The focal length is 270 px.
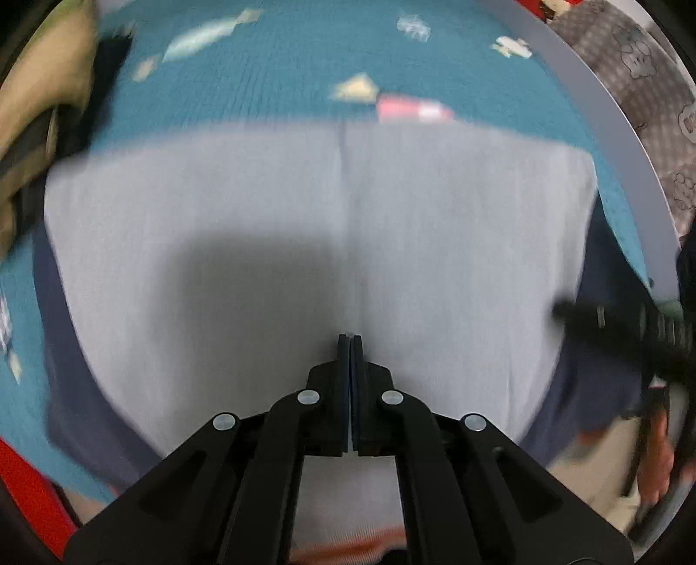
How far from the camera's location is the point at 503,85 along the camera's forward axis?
0.750 feet

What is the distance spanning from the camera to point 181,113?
168 mm

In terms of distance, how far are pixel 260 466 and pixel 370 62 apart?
0.309 m

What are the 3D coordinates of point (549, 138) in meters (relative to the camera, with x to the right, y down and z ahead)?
(0.238, -0.167, 0.216)

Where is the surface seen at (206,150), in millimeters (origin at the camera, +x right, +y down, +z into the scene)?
(-99, -90, 151)

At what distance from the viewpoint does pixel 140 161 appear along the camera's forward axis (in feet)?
0.470

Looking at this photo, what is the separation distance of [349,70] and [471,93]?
133 mm

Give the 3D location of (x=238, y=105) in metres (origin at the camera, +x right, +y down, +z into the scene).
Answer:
(-0.094, -0.147, 0.176)

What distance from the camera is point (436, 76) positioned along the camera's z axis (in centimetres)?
21.1

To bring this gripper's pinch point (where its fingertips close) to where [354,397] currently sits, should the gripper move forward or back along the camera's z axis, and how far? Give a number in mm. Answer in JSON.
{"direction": "back", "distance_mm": 46}

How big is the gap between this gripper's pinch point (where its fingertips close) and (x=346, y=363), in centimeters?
3.0

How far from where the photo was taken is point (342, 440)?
0.066 metres

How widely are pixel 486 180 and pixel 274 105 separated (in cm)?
17.8

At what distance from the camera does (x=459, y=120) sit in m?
0.193

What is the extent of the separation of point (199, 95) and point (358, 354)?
255 millimetres

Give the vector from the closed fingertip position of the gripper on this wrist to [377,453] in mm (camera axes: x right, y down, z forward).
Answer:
(9, 17, -64)

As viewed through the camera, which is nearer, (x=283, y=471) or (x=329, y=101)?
(x=283, y=471)

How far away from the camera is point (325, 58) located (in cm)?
19.9

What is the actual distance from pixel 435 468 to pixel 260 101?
9.92 inches

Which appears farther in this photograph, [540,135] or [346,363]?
[540,135]

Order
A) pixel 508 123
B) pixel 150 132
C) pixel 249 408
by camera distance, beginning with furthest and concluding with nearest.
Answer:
1. pixel 508 123
2. pixel 150 132
3. pixel 249 408

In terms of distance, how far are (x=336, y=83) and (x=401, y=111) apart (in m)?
0.064

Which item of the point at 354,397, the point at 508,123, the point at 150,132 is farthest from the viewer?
the point at 508,123

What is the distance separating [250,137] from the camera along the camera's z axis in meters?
0.157

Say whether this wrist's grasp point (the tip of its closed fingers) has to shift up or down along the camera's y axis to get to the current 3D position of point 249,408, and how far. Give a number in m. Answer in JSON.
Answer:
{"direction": "down", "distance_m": 0.034}

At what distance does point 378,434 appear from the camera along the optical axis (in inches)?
2.62

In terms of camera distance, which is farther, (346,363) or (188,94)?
(188,94)
